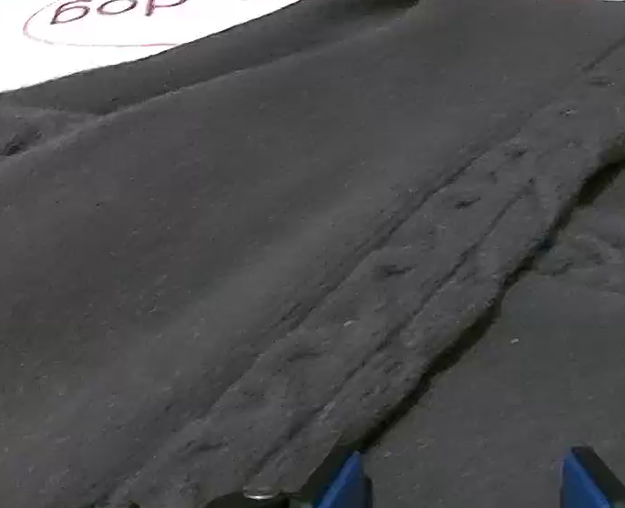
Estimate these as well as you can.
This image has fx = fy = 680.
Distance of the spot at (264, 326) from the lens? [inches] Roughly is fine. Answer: 7
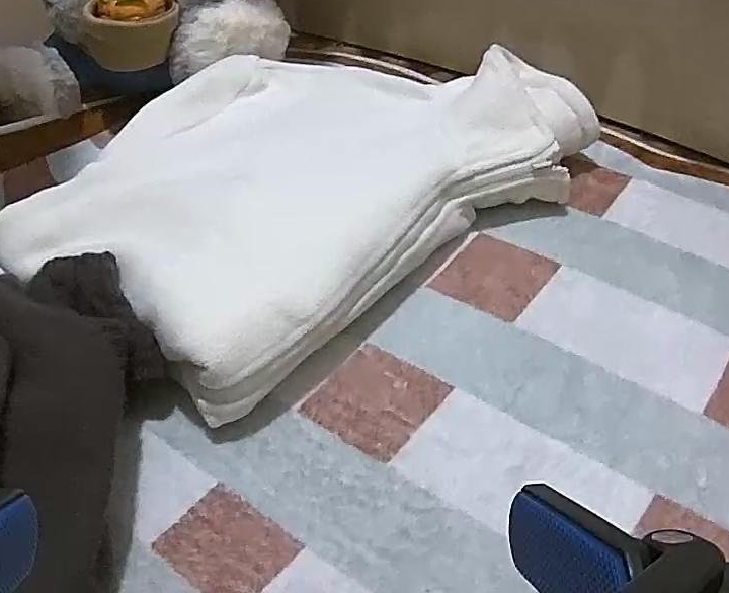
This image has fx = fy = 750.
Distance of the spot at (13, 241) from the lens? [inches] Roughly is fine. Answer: 20
